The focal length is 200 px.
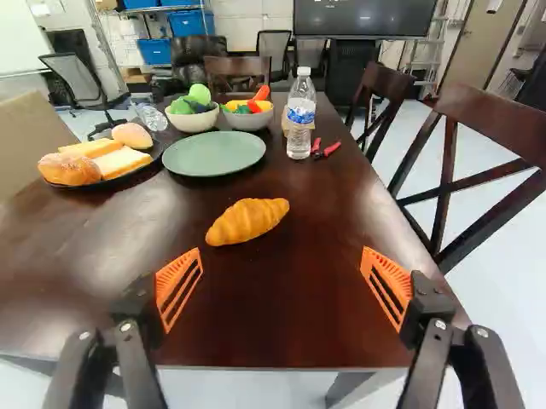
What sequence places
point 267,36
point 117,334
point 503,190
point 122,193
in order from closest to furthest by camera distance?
1. point 117,334
2. point 122,193
3. point 503,190
4. point 267,36

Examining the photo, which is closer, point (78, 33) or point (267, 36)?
point (267, 36)

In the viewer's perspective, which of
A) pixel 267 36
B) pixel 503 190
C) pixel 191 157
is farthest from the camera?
pixel 267 36

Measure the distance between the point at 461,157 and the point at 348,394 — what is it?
2524 mm

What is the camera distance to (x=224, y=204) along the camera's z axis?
1.240 ft

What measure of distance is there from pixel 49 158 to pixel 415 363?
1.967 ft

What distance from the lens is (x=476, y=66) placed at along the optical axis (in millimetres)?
3469

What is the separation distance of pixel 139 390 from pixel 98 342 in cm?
4.3

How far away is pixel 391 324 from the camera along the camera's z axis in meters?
0.221

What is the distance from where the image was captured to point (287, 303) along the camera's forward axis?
0.783ft

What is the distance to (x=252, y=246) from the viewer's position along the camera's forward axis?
0.992 feet

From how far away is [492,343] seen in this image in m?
0.093

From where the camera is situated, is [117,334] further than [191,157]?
No

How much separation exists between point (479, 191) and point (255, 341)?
7.093 feet

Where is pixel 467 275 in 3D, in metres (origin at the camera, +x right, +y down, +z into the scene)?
(0.965, 0.324, 1.037)

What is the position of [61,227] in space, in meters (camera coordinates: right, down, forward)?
(-0.367, 0.023, 0.329)

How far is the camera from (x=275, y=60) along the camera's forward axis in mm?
2694

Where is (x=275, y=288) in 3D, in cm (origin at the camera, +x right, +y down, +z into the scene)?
(-0.8, 9.3, 25.3)

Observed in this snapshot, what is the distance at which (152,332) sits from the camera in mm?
114

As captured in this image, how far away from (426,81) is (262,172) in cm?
452.0

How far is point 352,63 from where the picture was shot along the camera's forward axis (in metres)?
2.579

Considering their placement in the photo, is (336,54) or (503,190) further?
(336,54)

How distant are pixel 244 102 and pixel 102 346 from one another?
69.7cm
